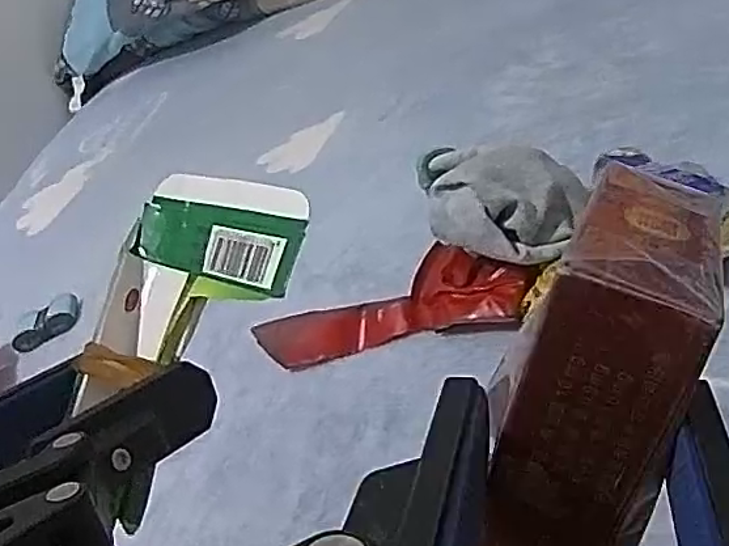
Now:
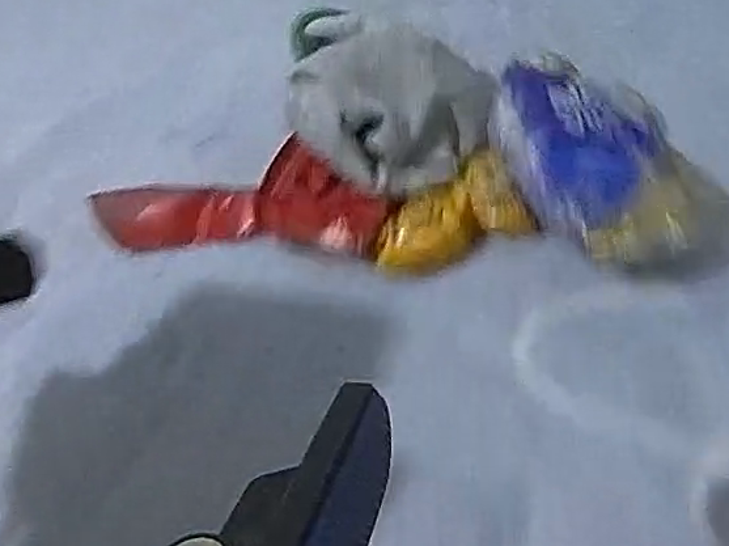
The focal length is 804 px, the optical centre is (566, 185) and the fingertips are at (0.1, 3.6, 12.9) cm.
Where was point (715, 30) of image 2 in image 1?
out of view
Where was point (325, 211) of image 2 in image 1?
[472, 295]
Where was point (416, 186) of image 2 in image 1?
[548, 256]
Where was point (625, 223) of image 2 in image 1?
[713, 241]
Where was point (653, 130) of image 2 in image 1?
[718, 183]
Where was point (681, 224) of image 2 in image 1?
out of view
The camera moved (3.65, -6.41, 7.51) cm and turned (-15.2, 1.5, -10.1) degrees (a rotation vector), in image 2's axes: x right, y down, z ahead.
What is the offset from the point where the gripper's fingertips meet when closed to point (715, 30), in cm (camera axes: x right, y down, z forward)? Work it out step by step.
Same point in image 1: out of view, so can't triangulate
Depth by eye: about 33.5 cm
Right of the camera: about 6.3 cm
Down from the camera: about -6.6 cm
From the fingertips = (right, down, depth) - fingertips = (6.3, -6.6, 33.5) - (0.1, 3.6, 12.9) = (6.2, -10.2, 20.6) cm
Between the fingers? no
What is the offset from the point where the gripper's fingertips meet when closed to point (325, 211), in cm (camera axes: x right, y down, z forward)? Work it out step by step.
Same point in image 1: (472, 295)
Lens distortion: small
With the camera's turn undone = (472, 295) rotated by (15.2, -1.5, 10.1) degrees = (451, 61)
Parallax in y = 61 - 211 = -150 px
Pixels from centre = 61 - 185 = -124 px
Depth = (focal length * move down - pixels from centre * move ahead) / parallax = (804 * (-6.41) - (-124) * 7.51) / (-150) = (-5153.64 - (-931.24)) / (-150) = -4222.4 / (-150) = 28.1 cm
Right of the camera: about -8.7 cm
Down from the camera: about 0.9 cm
From the fingertips = (right, down, depth) - fingertips = (-8.7, 0.9, 28.1) - (0.1, 3.6, 12.9) = (-8.8, -2.7, 15.2) cm
Between the fingers? no
